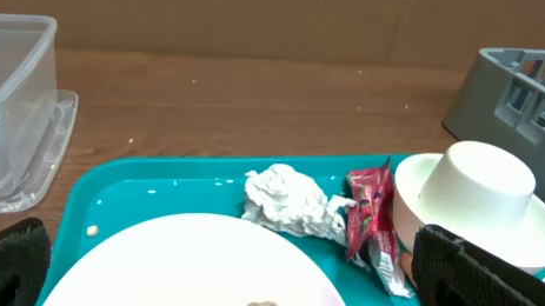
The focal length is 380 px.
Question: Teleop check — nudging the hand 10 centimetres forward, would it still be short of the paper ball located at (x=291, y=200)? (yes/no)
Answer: Yes.

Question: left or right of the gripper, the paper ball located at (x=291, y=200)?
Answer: right

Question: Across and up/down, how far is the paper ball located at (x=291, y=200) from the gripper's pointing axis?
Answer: Right: 4.6 centimetres, down: 12.9 centimetres.

